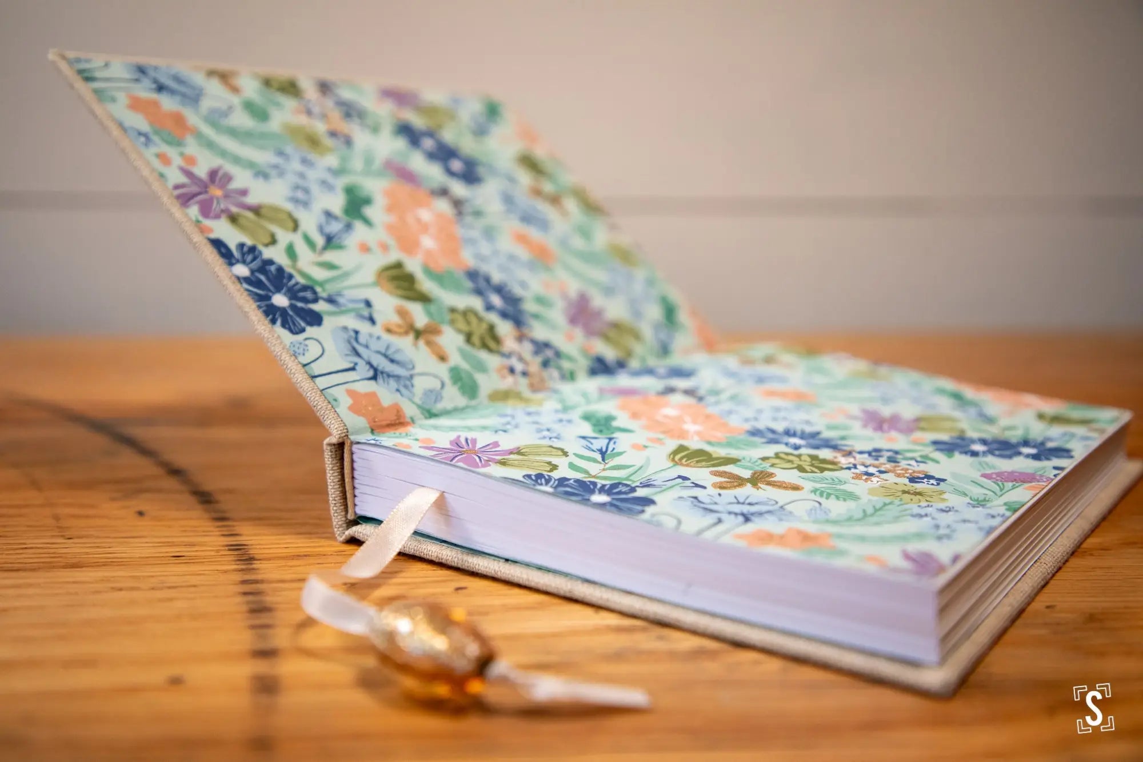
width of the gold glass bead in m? 0.021 m
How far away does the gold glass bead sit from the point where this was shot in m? 0.296 m
